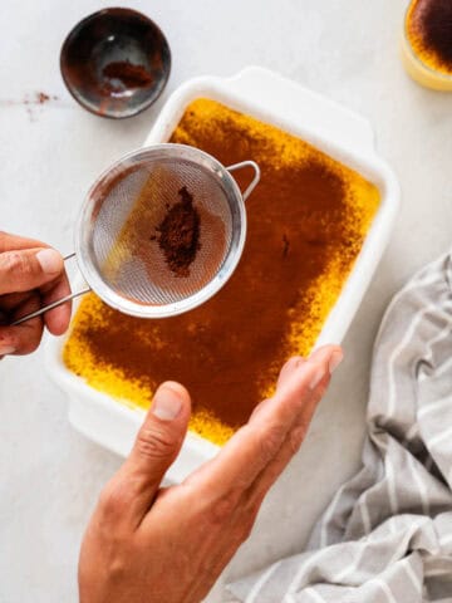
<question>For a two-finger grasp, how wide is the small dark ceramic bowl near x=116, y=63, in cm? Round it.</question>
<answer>About 8 cm</answer>
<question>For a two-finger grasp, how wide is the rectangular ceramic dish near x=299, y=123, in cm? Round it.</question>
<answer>About 18 cm</answer>
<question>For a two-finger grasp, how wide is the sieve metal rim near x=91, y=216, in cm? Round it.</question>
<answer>About 11 cm</answer>
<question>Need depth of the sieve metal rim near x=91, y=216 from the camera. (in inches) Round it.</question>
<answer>About 27 in</answer>
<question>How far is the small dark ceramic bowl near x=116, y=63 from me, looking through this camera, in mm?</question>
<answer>About 769 mm</answer>
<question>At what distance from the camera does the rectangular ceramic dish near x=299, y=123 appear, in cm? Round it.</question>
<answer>About 73 cm</answer>
